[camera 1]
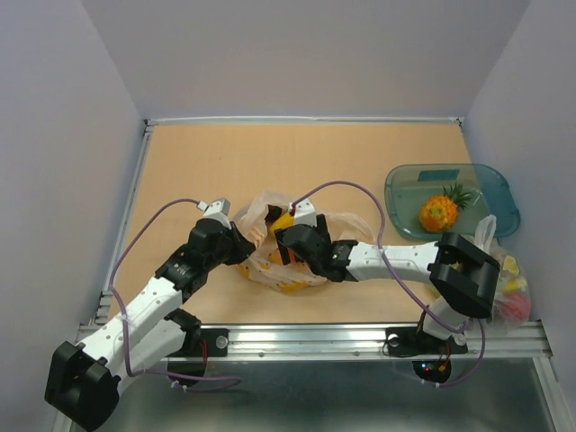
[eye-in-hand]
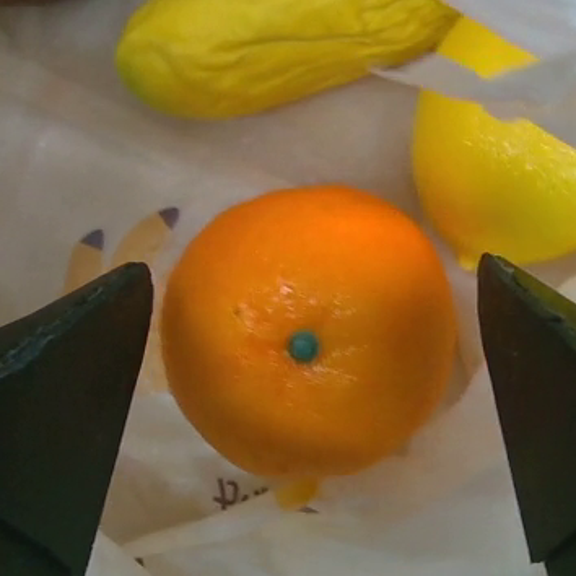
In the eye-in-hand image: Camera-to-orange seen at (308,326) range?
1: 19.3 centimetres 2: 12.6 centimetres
2: 12.6 centimetres
